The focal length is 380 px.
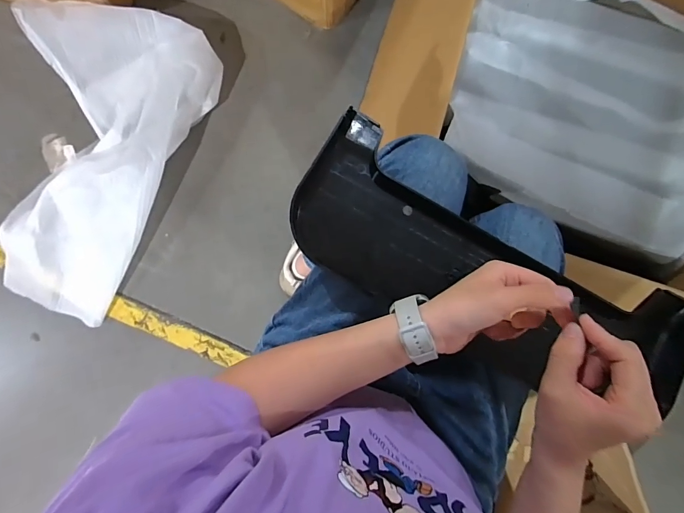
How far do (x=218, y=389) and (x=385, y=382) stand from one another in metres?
0.187

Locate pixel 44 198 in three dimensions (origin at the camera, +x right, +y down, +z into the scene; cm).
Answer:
(-63.0, -12.8, 84.8)

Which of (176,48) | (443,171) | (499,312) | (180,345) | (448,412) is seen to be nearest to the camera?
(499,312)

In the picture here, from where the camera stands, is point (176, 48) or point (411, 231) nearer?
point (411, 231)

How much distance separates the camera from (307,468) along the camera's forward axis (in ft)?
0.792

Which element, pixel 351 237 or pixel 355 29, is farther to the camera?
pixel 355 29

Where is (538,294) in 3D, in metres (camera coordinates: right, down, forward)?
(0.154, 0.029, 0.285)

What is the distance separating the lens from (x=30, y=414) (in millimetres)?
932

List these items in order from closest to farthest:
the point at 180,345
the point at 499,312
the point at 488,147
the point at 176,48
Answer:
1. the point at 499,312
2. the point at 488,147
3. the point at 176,48
4. the point at 180,345

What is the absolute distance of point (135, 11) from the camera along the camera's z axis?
844 millimetres

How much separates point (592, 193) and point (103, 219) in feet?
3.216

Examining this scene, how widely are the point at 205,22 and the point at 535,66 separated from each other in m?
0.798

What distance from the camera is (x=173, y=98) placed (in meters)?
0.821

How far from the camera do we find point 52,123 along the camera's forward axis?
37.14 inches

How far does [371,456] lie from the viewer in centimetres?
30.5

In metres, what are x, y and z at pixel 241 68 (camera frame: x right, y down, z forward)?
(-0.241, -0.462, 0.917)

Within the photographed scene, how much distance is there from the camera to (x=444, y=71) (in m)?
0.643

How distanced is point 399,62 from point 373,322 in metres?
0.597

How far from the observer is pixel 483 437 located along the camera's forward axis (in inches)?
16.79

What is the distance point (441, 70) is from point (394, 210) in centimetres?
35.2

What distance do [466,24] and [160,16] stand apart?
26.62 inches

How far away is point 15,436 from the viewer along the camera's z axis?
93.1 cm

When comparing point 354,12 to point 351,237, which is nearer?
point 351,237
